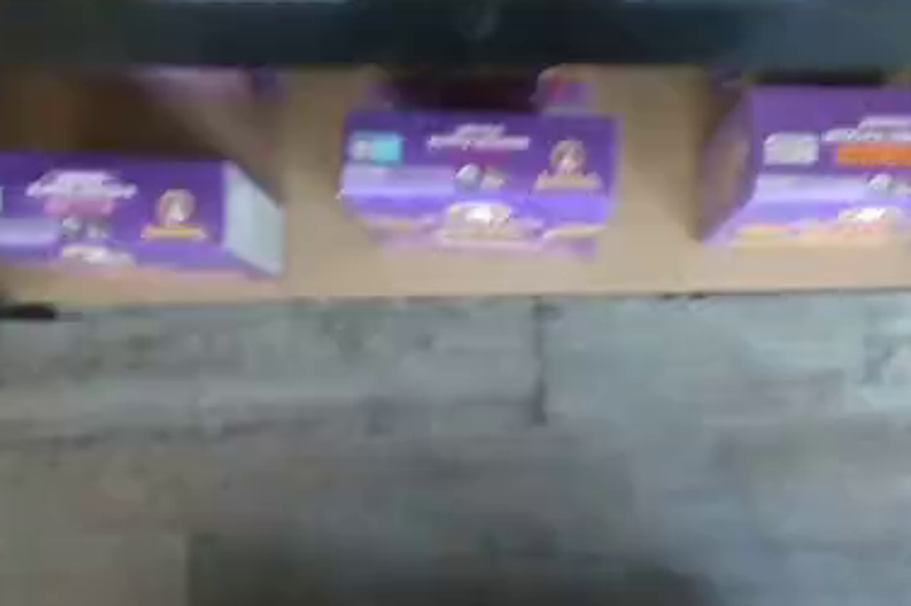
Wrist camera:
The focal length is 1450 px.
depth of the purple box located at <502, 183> 73.7 cm
